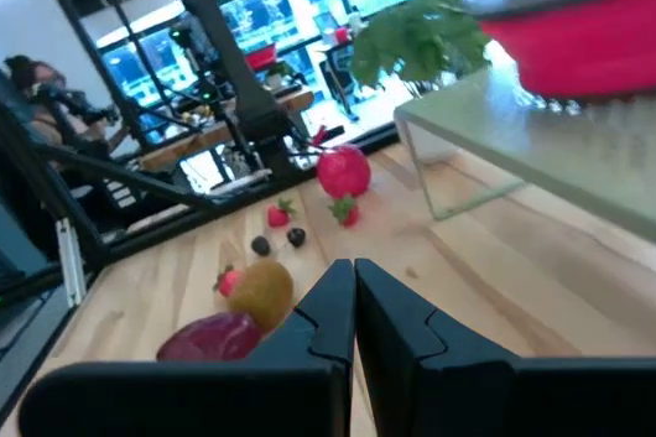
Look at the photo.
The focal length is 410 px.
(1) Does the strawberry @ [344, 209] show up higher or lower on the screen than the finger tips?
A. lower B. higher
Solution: B
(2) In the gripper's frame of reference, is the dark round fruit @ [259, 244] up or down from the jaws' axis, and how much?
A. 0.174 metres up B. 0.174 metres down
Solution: B
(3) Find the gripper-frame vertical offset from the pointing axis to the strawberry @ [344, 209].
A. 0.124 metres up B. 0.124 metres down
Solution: B
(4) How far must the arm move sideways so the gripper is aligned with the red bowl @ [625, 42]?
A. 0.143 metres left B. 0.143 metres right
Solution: B
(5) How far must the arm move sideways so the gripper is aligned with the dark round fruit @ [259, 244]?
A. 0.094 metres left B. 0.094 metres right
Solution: A
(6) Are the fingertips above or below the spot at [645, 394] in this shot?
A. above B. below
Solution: A
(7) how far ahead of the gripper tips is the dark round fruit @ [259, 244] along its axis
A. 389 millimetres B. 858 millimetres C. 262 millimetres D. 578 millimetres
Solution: A
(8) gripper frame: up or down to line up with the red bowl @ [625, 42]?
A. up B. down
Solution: A
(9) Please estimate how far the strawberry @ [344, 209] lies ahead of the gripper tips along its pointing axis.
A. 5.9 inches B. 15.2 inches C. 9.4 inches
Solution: B
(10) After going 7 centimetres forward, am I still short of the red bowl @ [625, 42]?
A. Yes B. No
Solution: A
